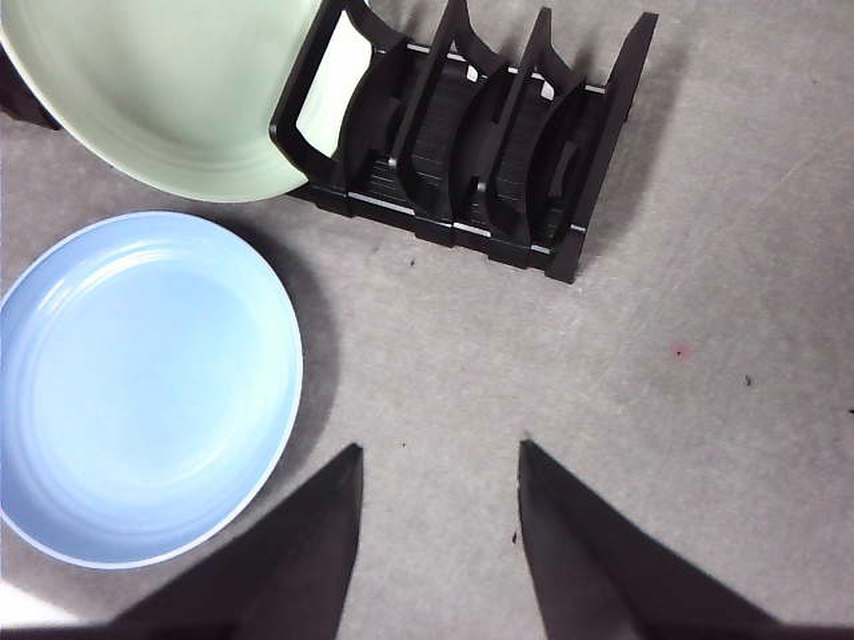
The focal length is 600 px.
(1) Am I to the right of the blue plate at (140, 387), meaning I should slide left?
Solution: Yes
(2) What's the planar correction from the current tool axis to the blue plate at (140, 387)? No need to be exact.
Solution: Move the gripper 18 centimetres left and 10 centimetres down.
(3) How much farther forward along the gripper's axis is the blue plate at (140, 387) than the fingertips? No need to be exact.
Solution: I'd say 22 centimetres.
